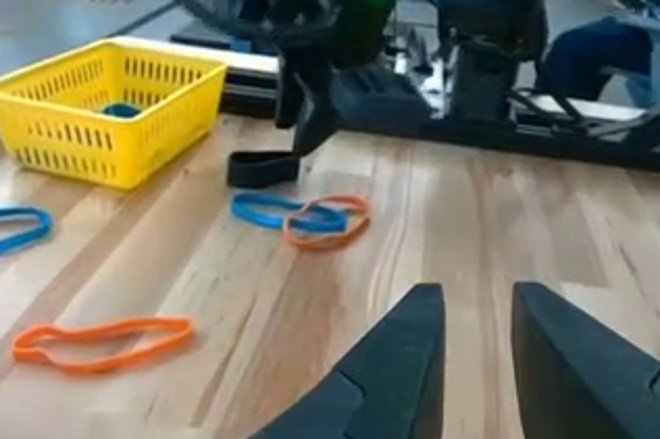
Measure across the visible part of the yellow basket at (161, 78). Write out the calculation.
True size ≈ 15.8 cm
Edges: (9, 153), (224, 74)
Size in the image = sqrt((224 - 9)^2 + (153 - 74)^2) = 229 px
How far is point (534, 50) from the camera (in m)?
0.564
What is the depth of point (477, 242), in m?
0.454
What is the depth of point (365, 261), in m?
0.415
